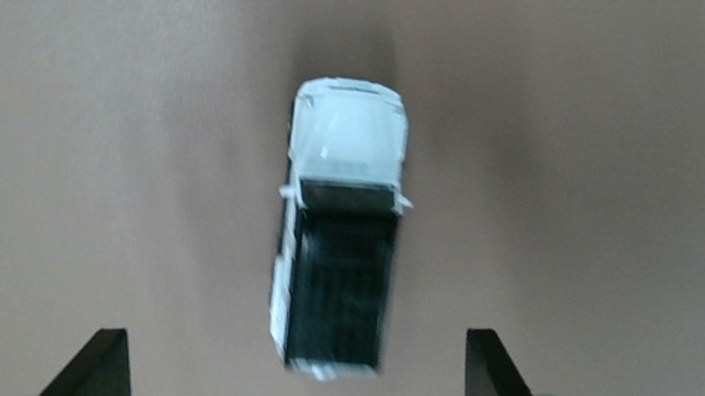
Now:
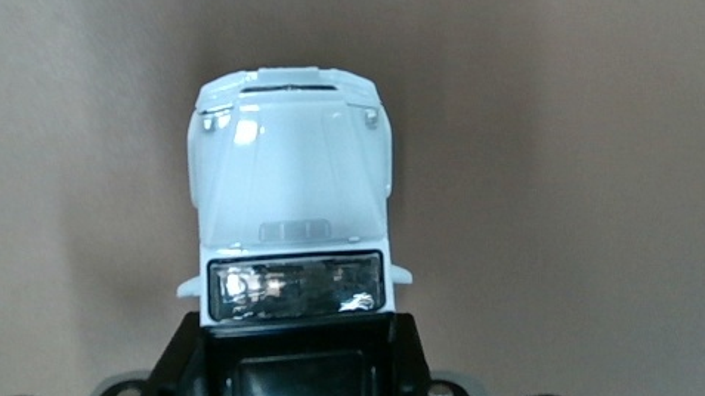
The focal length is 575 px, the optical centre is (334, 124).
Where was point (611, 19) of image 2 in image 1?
[504, 81]
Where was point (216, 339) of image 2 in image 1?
moved
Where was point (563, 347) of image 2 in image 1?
[502, 298]
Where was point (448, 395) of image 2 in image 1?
on the gripper
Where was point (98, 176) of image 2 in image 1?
[194, 210]
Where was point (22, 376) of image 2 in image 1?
[159, 335]
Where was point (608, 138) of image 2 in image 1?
[513, 156]
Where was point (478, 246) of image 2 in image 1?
[434, 234]
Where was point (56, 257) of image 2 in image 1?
[173, 261]
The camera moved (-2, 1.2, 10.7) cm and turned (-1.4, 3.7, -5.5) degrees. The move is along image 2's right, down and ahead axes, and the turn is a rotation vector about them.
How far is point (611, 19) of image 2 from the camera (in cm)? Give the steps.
Match in image 1: (504, 81)
Lens distortion: small
Corrected for the turn = (504, 81) rotated by (1.4, -3.7, 5.5) degrees = (469, 82)
Disparity in x = 469 − 611 = -142 px
Pixels from centre = 469 − 334 = 135 px
Depth = (focal length × move right − pixels from centre × move ahead) ÷ disparity = (575 × (-2) − 135 × 10.7) ÷ (-142) = (-1150 − 1444.5) ÷ (-142) = -2594.5 ÷ (-142) = 18.3 cm
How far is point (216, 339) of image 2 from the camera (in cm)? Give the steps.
Match in image 1: it moved, so can't triangulate
Depth by eye ≈ 12.7 cm
